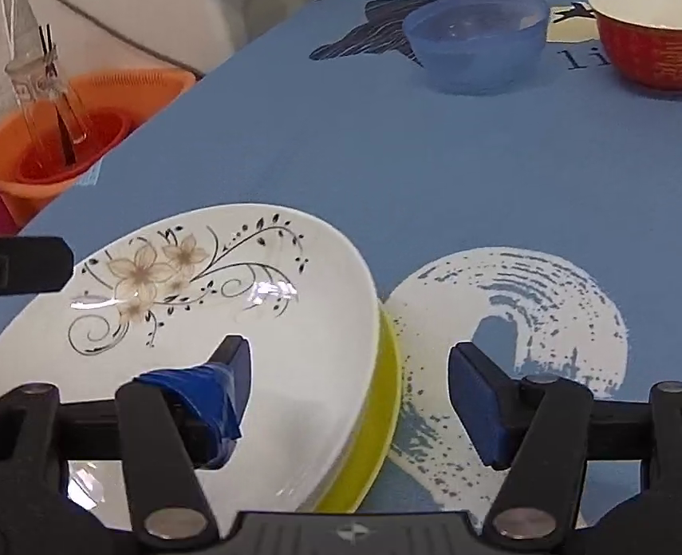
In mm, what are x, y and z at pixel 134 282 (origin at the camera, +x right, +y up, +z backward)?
(-93, -4, -259)

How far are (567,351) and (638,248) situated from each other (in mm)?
64

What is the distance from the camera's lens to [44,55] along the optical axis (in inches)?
25.72

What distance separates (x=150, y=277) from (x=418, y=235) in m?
0.124

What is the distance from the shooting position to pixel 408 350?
0.227 meters

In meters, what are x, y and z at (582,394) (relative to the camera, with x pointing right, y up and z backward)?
(0.038, -0.019, -0.088)

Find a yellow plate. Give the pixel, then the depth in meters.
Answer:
(376,403), 0.179 meters

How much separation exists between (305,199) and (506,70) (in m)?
0.151

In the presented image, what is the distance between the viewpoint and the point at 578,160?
286 mm

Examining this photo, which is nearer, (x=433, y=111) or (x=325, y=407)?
(x=325, y=407)

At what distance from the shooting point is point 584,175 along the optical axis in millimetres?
276

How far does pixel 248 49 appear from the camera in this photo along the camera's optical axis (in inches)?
21.00

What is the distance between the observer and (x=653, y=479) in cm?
6.6

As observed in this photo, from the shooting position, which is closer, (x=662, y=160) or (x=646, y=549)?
(x=646, y=549)

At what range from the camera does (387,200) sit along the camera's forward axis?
0.987 ft

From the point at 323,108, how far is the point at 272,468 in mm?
281

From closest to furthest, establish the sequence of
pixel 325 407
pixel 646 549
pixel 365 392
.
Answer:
pixel 646 549, pixel 365 392, pixel 325 407

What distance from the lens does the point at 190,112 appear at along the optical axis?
447 mm
